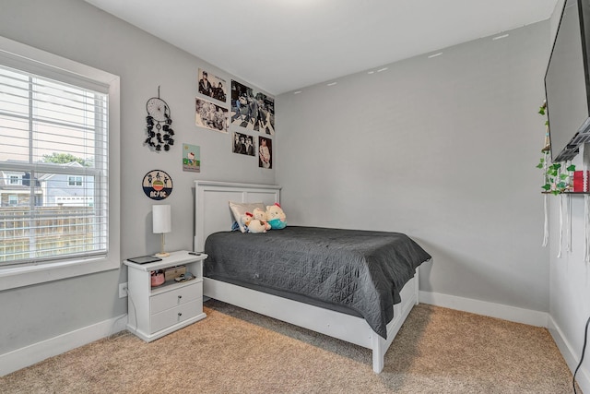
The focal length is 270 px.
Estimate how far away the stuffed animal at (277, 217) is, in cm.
305.3
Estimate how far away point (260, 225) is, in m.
2.756
